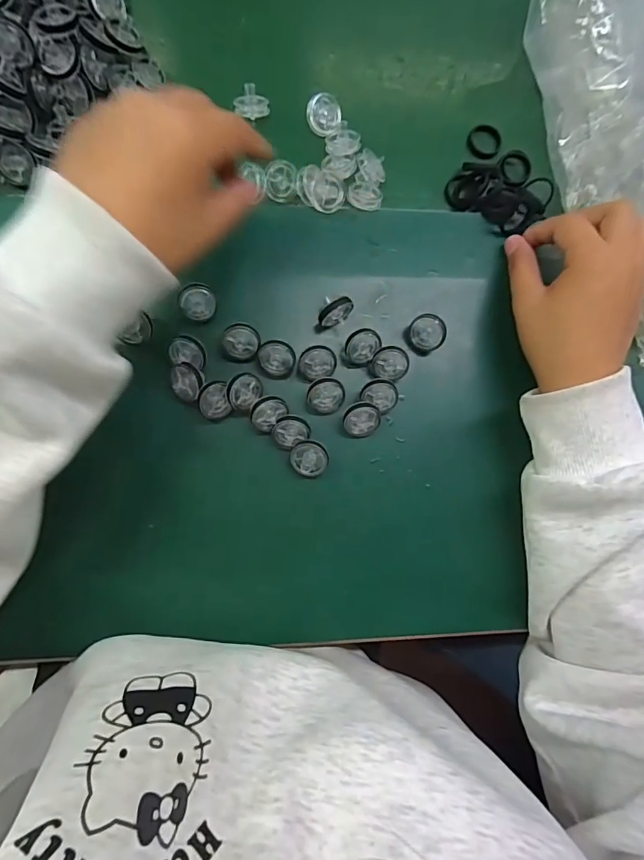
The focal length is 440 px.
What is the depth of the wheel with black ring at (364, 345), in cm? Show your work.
Endpoints: (363, 328), (363, 367)
Physical span ≈ 2.7 cm
Span in pixels = 367 - 328 = 39 px
Distance from the camera = focal length · physical span / span in pixels = 440 · 2.7 / 39 = 30.5 cm
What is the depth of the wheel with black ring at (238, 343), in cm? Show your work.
Endpoints: (241, 323), (241, 362)
Physical span ≈ 2.6 cm
Span in pixels = 362 - 323 = 39 px
Distance from the camera = focal length · physical span / span in pixels = 440 · 2.6 / 39 = 29.3 cm
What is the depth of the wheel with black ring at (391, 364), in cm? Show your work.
Endpoints: (368, 364), (409, 364)
Physical span ≈ 2.7 cm
Span in pixels = 409 - 368 = 41 px
Distance from the camera = focal length · physical span / span in pixels = 440 · 2.7 / 41 = 29.0 cm
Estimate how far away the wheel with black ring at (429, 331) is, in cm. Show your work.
Endpoints: (427, 313), (427, 354)
Physical span ≈ 2.8 cm
Span in pixels = 354 - 313 = 41 px
Distance from the camera = focal length · physical span / span in pixels = 440 · 2.8 / 41 = 30.0 cm
